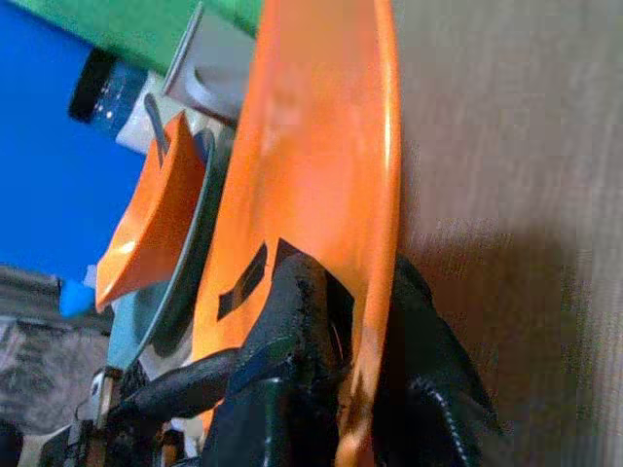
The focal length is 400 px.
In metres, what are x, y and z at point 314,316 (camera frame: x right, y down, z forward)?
(0.001, 0.015, 0.068)

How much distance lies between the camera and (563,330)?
0.09 m

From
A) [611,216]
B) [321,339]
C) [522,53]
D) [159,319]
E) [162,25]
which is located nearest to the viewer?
[321,339]

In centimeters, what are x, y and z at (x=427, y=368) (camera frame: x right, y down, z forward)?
(1.7, 2.1, 5.8)

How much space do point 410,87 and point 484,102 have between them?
0.148ft

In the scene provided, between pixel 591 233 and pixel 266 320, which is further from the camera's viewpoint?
pixel 591 233

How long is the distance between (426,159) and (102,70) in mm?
478

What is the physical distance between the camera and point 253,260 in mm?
184

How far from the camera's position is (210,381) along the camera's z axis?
161mm

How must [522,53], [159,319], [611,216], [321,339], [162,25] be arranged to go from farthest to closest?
[162,25]
[159,319]
[522,53]
[611,216]
[321,339]

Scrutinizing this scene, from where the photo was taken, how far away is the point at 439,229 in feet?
0.44

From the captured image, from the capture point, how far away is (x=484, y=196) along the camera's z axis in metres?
0.12

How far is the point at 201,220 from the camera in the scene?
0.911ft

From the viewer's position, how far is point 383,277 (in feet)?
0.20

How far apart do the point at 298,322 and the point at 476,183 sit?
0.09m

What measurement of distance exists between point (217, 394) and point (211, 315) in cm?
7.0

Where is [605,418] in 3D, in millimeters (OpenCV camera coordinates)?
(61, 40, 82)

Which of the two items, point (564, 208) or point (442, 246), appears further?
point (442, 246)

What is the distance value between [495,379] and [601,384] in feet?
0.08

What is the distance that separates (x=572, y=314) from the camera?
0.09 metres

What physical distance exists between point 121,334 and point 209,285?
0.20m

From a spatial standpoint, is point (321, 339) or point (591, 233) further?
point (591, 233)

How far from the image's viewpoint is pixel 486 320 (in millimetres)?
111
